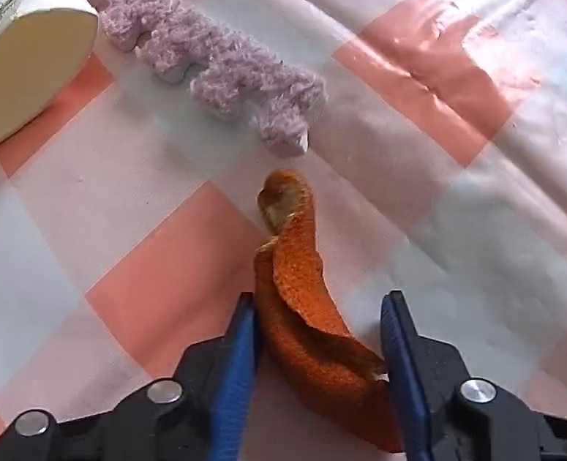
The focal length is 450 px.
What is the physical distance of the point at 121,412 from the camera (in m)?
0.074

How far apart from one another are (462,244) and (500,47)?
0.245ft

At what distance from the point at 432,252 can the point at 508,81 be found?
0.066 metres

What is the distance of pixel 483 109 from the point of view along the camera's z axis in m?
0.129

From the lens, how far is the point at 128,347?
0.415 ft

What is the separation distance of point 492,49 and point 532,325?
0.311ft

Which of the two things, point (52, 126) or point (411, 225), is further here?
point (52, 126)

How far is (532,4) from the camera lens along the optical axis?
5.74 inches

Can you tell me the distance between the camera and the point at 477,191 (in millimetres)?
123

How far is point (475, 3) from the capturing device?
0.145 m

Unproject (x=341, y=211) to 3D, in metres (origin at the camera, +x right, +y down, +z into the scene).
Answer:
(0.017, -0.006, 0.131)

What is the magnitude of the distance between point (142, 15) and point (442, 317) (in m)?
0.147

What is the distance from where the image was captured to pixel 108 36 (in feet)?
0.505

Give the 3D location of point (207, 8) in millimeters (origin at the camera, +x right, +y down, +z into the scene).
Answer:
(-29, -81, 151)

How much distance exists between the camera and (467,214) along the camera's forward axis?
0.123 m

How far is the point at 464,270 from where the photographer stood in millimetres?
122

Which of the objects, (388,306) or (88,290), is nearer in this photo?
(388,306)

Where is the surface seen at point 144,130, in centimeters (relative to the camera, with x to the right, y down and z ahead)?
(-4.8, -3.3, 14.5)

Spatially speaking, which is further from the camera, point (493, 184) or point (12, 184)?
point (12, 184)

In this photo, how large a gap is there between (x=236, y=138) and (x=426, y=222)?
0.211 ft

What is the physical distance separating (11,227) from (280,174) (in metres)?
0.099
